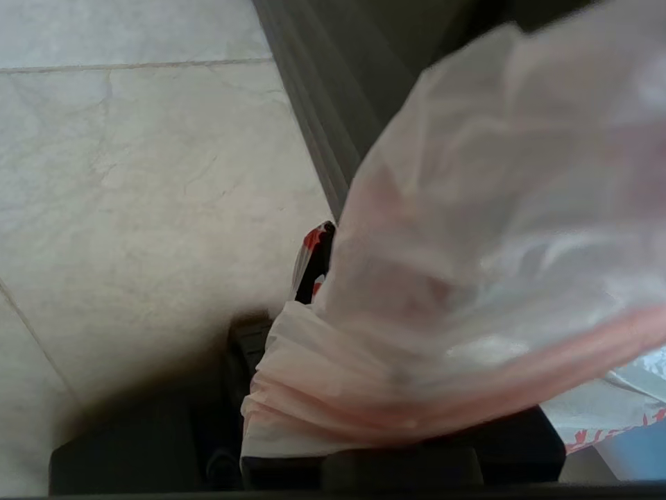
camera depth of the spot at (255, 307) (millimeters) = 493
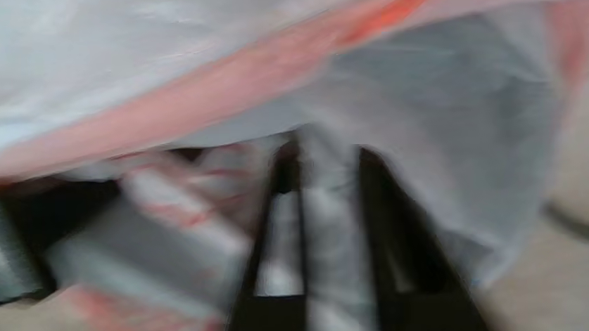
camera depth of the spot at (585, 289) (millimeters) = 517
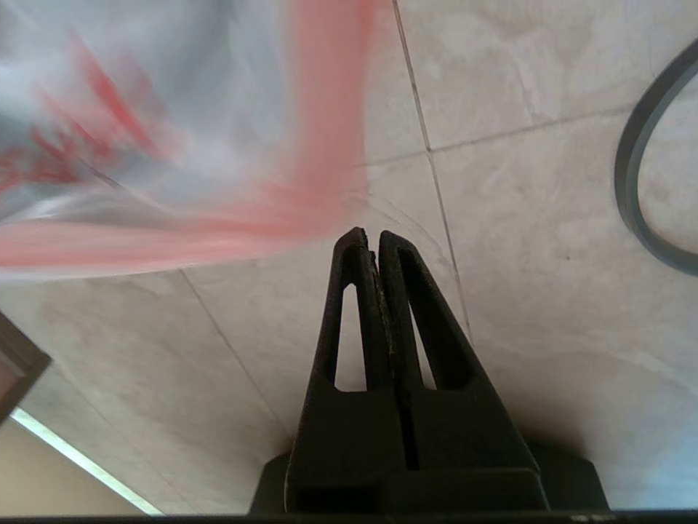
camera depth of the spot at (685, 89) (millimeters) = 376
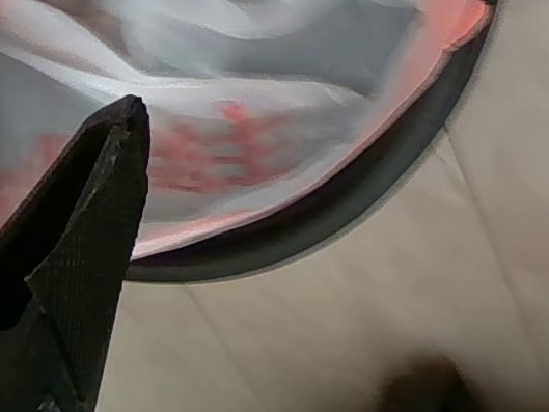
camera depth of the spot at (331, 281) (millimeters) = 602
